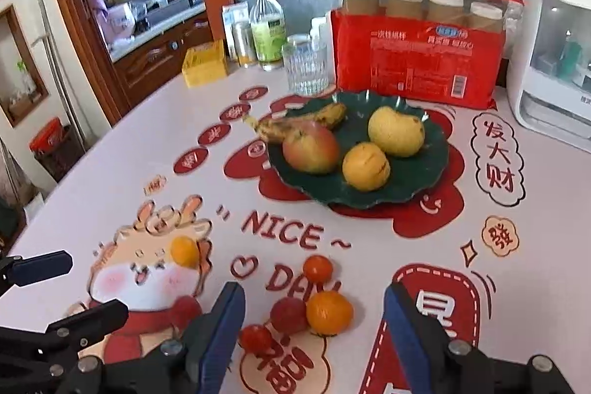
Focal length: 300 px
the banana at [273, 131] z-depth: 0.376 metres
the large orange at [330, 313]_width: 0.039 metres
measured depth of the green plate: 0.349 metres
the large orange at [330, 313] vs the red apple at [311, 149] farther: the red apple
